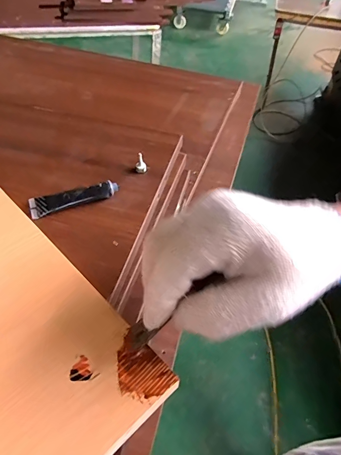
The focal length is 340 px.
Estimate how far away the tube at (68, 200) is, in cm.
36.7
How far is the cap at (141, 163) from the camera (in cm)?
40.9
